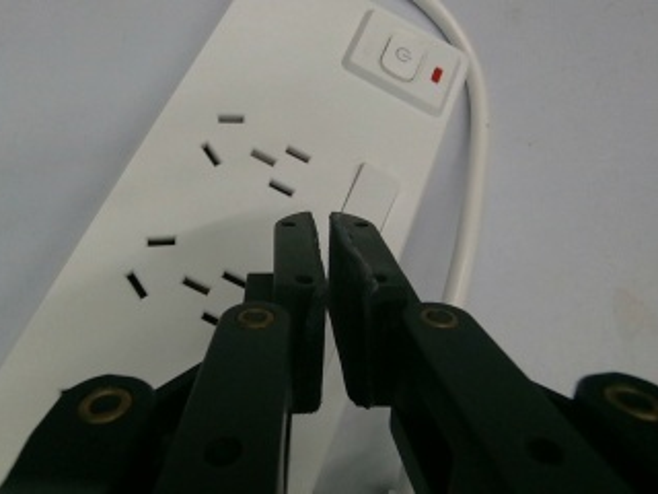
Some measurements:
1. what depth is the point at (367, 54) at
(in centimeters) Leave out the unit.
15.5
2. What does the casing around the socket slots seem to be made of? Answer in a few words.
Hard plastic
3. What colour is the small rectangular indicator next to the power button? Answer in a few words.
Red
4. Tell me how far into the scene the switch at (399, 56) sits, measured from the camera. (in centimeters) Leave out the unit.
15.8
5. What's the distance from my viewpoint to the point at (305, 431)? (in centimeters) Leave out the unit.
12.0
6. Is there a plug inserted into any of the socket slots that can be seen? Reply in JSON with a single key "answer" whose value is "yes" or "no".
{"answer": "no"}
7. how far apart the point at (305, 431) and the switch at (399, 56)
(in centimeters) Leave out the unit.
12.6
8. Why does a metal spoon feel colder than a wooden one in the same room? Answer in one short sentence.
Metal conducts heat away from your hand faster than wood does.
